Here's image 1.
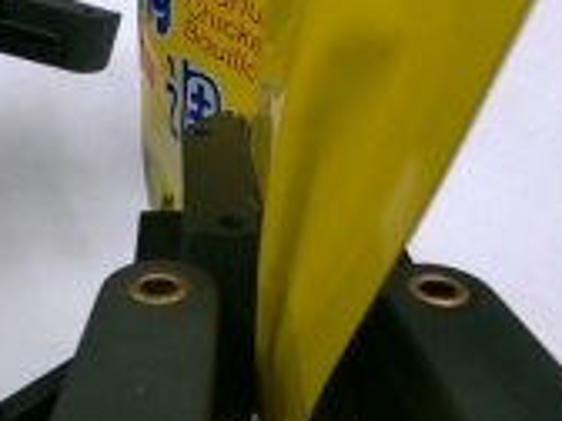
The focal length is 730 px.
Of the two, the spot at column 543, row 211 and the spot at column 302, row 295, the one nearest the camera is the spot at column 302, row 295.
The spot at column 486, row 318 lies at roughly 0.074 m from the camera.
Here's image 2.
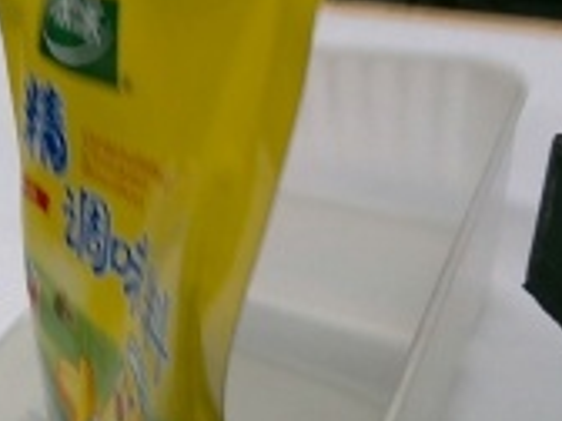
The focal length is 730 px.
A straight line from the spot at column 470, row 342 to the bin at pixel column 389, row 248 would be 0.061 m long.
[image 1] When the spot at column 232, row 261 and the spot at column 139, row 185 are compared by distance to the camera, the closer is the spot at column 232, row 261.
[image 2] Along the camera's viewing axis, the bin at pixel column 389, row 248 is 0.274 m out.
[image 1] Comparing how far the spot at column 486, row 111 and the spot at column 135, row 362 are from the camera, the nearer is the spot at column 135, row 362.
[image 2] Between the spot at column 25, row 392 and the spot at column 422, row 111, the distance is 0.186 m.
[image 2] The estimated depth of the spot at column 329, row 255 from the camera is 0.290 m.
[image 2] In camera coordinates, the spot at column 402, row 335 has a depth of 0.299 m.
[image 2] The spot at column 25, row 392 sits 0.256 m from the camera.
